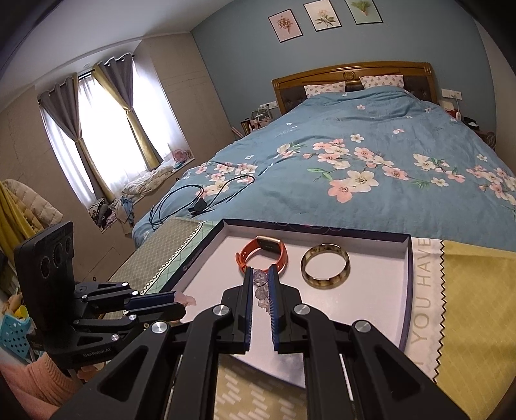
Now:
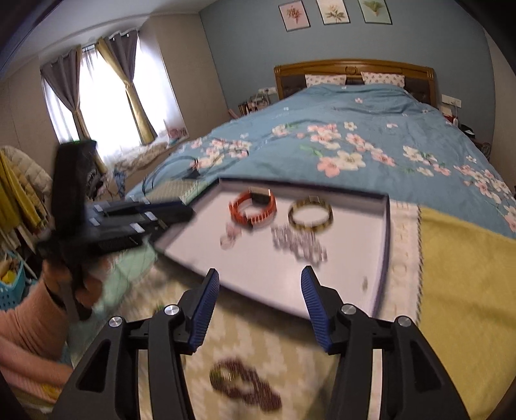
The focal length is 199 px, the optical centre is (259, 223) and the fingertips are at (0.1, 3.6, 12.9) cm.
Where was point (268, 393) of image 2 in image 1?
out of view
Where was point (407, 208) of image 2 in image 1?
[429, 243]
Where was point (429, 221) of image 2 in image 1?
[453, 256]
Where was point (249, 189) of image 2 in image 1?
[256, 236]
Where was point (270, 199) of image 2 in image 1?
[279, 248]
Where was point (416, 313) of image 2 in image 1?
[434, 367]
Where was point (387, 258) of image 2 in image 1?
[410, 313]
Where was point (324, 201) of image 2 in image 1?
[339, 247]
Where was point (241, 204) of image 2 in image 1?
[248, 255]
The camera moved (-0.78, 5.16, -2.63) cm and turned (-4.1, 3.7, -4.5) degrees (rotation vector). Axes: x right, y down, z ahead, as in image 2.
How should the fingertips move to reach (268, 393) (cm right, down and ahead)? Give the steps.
Match in image 1: out of view, so can't triangulate
Depth by eye ~ 12.2 cm
Right of the camera ~ 0.8 cm
Down from the camera ~ 14.3 cm
From the fingertips = (right, down, depth) - fingertips = (0.8, 14.3, 12.2) - (0.1, 3.6, 12.9) = (0.7, 10.7, -0.7) cm
Is that point where the fingertips would close? no
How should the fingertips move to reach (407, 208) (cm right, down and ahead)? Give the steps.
Match in image 1: (429, 243)
Lens distortion: too large to triangulate
Depth by eye ~ 22.7 cm
Right of the camera ~ 21.3 cm
Down from the camera ~ -2.2 cm
From the fingertips = (right, down, depth) - fingertips = (21.3, -2.2, 22.7) - (0.1, 3.6, 12.9) = (21.2, -5.8, 9.8) cm
Is that point where the fingertips would close? no
